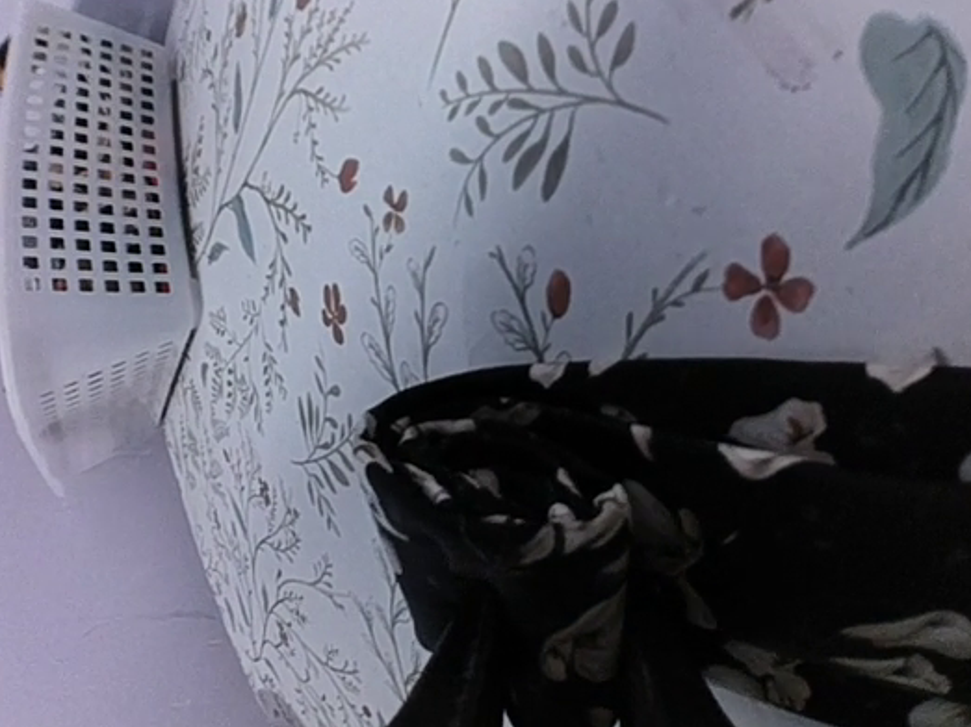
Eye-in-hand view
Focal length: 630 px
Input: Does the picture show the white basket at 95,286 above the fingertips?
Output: yes
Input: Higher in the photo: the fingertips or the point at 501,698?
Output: the fingertips
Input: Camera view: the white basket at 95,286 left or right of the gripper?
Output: left
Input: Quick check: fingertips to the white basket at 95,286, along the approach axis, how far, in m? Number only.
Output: 0.155
